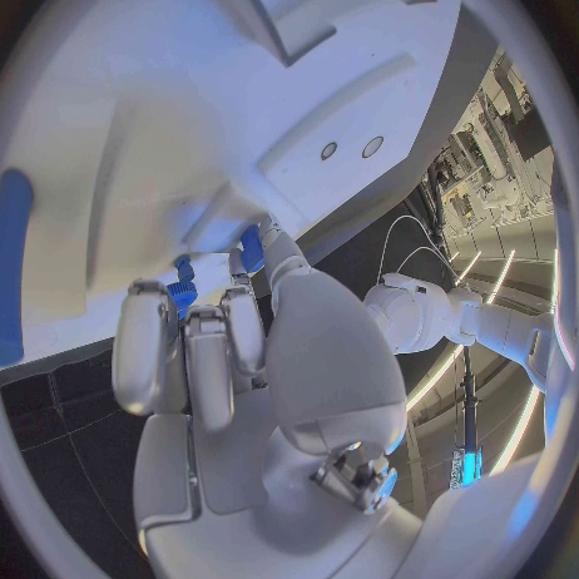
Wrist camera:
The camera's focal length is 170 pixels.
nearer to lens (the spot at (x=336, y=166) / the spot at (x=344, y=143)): The spot at (x=344, y=143).
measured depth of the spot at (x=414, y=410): 213 centimeters.
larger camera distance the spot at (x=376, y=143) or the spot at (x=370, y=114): The spot at (x=376, y=143).
